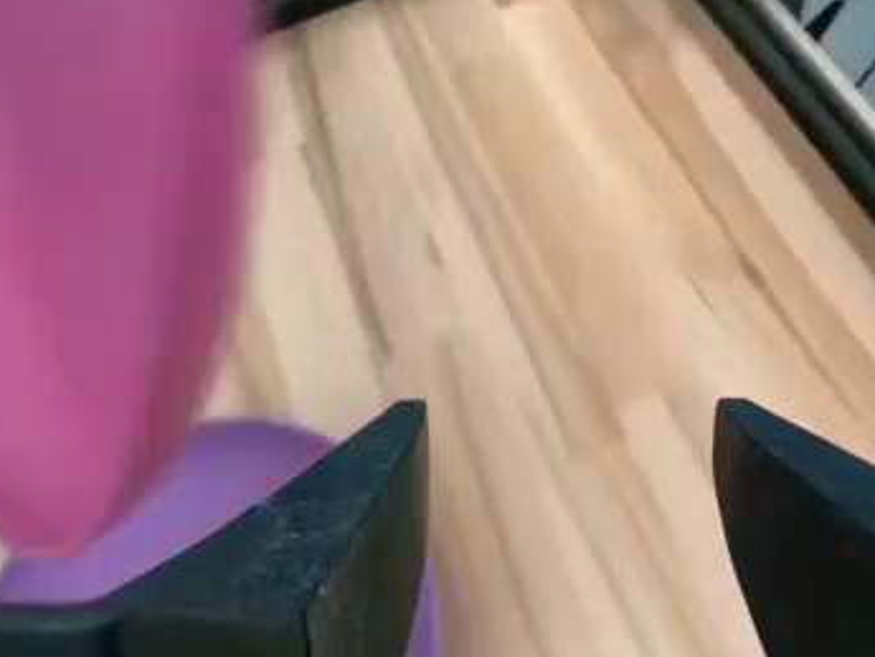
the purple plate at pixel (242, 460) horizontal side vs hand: left
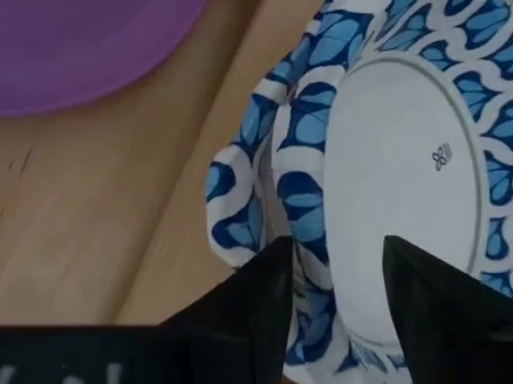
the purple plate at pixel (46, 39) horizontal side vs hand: left
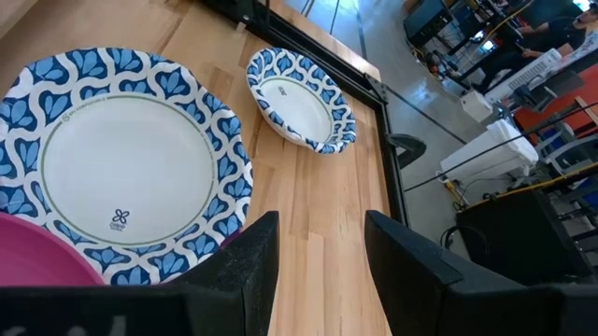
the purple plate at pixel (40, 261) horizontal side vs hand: left
